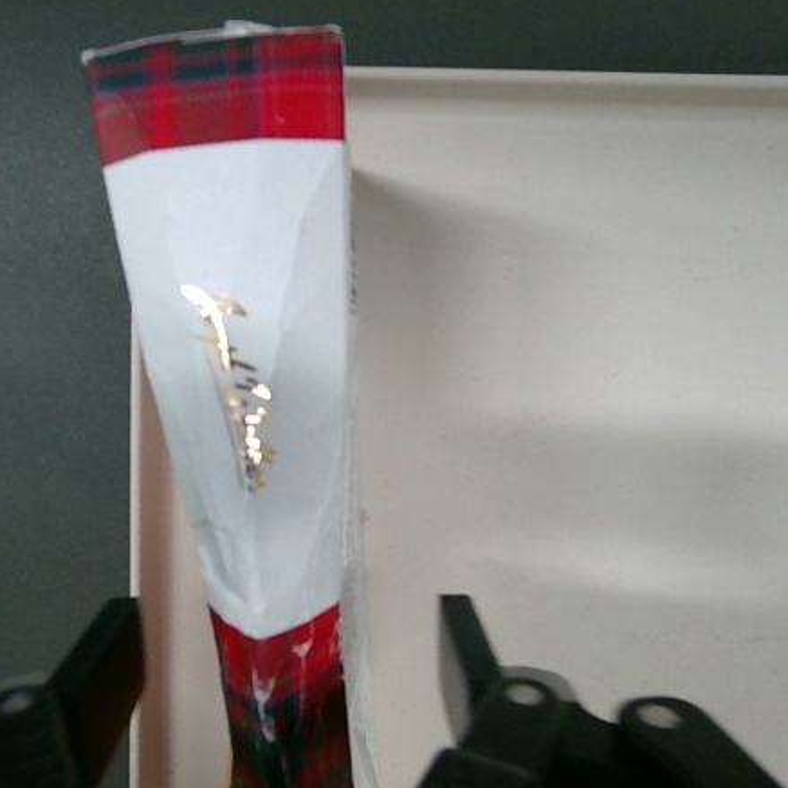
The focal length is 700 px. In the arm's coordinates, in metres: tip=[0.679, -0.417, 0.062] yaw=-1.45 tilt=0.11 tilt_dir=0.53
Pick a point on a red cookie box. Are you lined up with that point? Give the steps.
Red cookie box: at (229, 312)
Spot straight below the gripper: (283, 617)
Error right in the image ≈ 0.000 m
Error up in the image ≈ 0.068 m
Image right, in the arm's axes = (cos(yaw), sin(yaw)) = (cos(-1.45), sin(-1.45)) = (0.121, -0.993)
Image up, in the arm's axes = (-sin(yaw), cos(yaw)) = (0.993, 0.121)
Move = error right × image right + error up × image up = 0.000 × (0.121, -0.993) + 0.068 × (0.993, 0.121) = (0.068, 0.008) m
Target = tip + move = (0.679, -0.417) + (0.068, 0.008) = (0.747, -0.409) m
Distance to move = √(0.068² + 0.008²) = 0.068 m
Lined up (within 0.02 m)? 0.068 ≥ 0.02, so no
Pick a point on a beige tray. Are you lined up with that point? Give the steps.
Beige tray: at (621, 403)
Spot straight below the gripper: (283, 617)
Error right in the image ≈ 0.097 m
Error up in the image ≈ 0.046 m
Image right, in the arm's axes = (cos(yaw), sin(yaw)) = (cos(-1.45), sin(-1.45)) = (0.121, -0.993)
Image up, in the arm's axes = (-sin(yaw), cos(yaw)) = (0.993, 0.121)
Move = error right × image right + error up × image up = 0.097 × (0.121, -0.993) + 0.046 × (0.993, 0.121) = (0.057, -0.091) m
Target = tip + move = (0.679, -0.417) + (0.057, -0.091) = (0.736, -0.508) m
Distance to move = √(0.057² + (-0.091)²) = 0.107 m
Lined up (within 0.02 m)? 0.107 ≥ 0.02, so no
